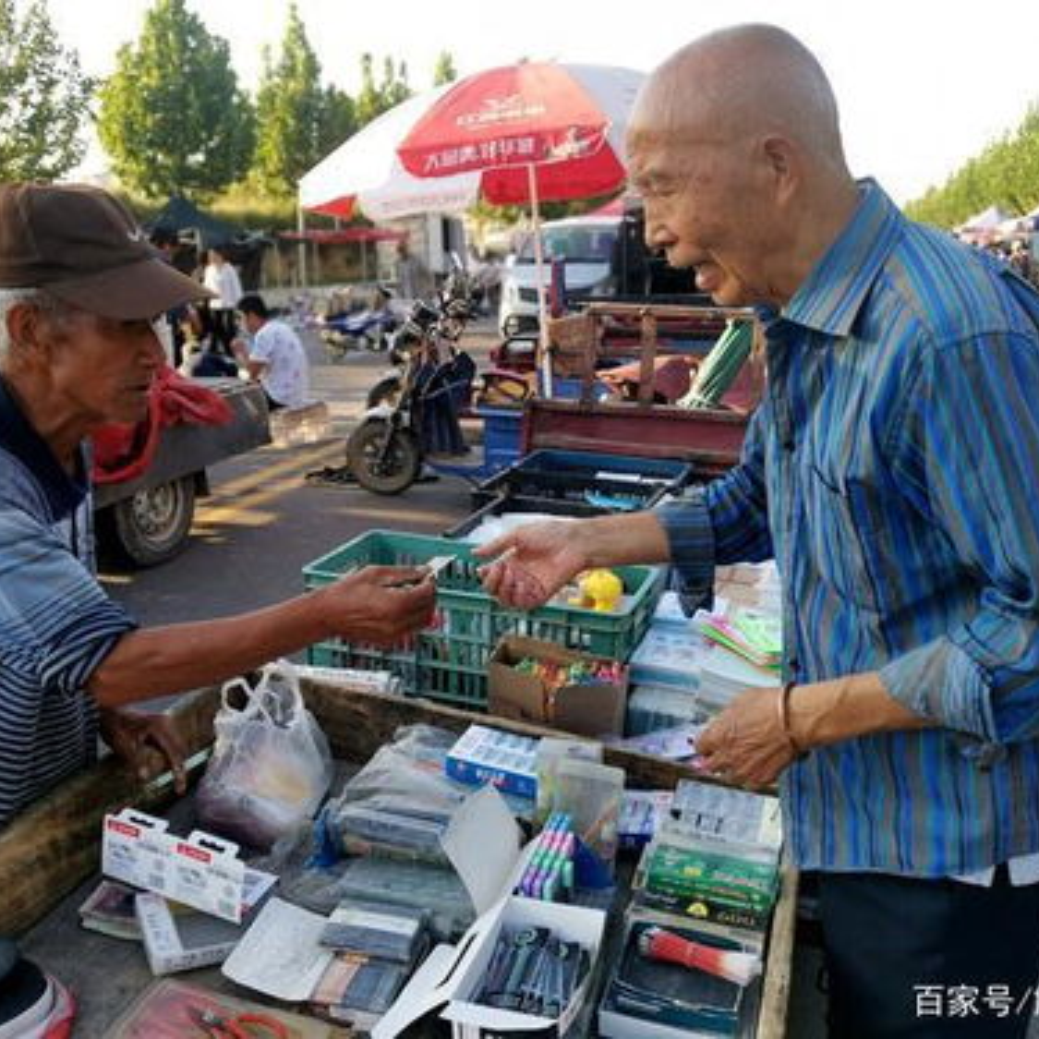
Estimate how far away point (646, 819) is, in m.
1.872
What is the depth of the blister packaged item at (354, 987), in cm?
145.1
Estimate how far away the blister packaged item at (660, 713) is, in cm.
253.3
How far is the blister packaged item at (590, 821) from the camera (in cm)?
181.3
